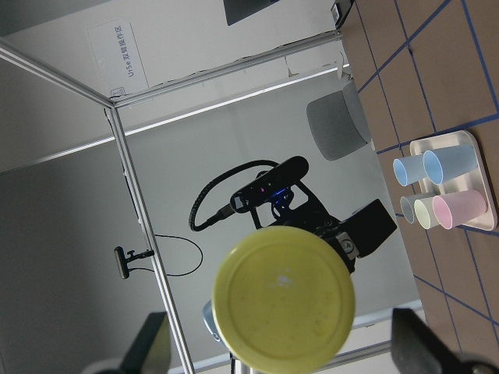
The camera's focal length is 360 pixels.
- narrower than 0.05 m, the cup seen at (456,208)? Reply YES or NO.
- NO
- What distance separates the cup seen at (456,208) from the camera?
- Approx. 0.750 m
